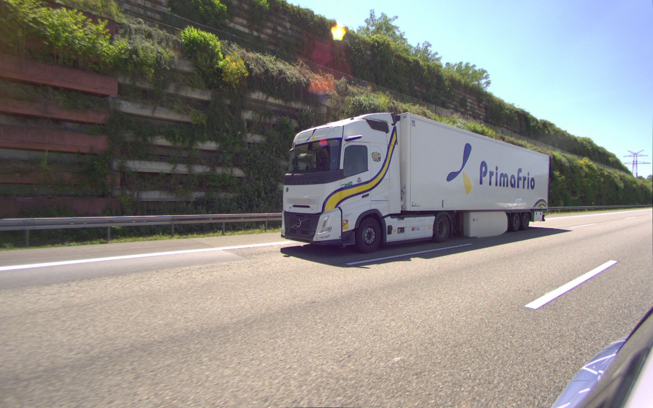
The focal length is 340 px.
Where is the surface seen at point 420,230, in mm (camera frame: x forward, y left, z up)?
(10813, -3152, -932)

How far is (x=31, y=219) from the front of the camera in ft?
37.8

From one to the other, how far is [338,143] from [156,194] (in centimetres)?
941

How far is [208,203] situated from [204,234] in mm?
4253

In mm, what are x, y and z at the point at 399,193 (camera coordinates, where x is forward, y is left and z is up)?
(10178, -2330, 193)

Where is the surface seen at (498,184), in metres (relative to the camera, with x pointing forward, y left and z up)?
(14.49, -7.57, 0.65)

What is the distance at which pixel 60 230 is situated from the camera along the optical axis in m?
11.8

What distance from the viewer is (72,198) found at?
1281cm

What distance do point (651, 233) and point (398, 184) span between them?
44.7ft

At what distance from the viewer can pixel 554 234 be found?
14522 mm

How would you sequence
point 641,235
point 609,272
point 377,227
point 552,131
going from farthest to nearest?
1. point 552,131
2. point 641,235
3. point 377,227
4. point 609,272

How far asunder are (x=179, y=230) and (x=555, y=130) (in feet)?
262

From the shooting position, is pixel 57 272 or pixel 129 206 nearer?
pixel 57 272

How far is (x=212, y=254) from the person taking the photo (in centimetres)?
852

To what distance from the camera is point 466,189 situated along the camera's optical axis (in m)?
12.7

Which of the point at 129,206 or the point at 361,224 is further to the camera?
the point at 129,206

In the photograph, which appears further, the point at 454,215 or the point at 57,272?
the point at 454,215

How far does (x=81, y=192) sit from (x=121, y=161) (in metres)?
1.87

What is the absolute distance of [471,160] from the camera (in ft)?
42.1

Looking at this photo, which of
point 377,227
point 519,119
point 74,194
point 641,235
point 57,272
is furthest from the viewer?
point 519,119

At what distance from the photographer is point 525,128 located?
194ft

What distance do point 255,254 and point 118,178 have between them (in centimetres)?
880

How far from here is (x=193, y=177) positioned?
16.0 m
